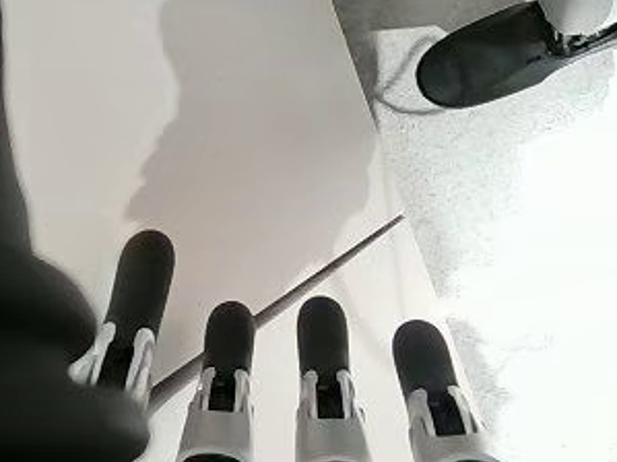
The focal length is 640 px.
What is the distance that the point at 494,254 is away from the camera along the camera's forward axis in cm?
58.9

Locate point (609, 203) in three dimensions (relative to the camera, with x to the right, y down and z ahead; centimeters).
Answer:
(24.3, -2.5, 55.9)

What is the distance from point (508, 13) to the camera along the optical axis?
521 mm

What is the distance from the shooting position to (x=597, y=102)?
548 millimetres

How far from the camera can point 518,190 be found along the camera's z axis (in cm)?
57.5

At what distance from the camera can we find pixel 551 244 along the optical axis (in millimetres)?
576

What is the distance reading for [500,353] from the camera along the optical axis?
603 mm

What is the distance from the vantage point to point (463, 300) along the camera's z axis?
0.60m

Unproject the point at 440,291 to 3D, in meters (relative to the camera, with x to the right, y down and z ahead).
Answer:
(0.118, 0.054, 0.607)

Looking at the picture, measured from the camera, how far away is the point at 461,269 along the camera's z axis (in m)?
0.60

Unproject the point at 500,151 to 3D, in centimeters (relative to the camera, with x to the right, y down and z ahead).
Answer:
(16.3, -7.0, 57.4)

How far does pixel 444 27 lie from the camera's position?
0.56 meters
